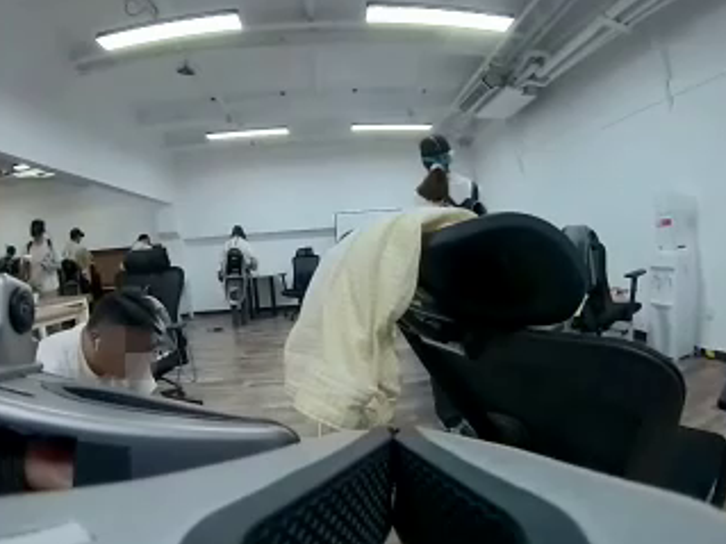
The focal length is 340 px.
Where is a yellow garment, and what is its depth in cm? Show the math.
Position in the image: (342, 363)
Edge pixels: (322, 423), (406, 211)
Size in pixels = √((406 - 322)² + (423 - 211)²) = 228 px
True size ≈ 18.3 cm
Distance from the camera = focal length × true size / size in pixels = 340 × 18.3 / 228 = 27.3 cm
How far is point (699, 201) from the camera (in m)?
2.10
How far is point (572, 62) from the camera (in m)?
2.90
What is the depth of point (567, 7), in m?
2.65
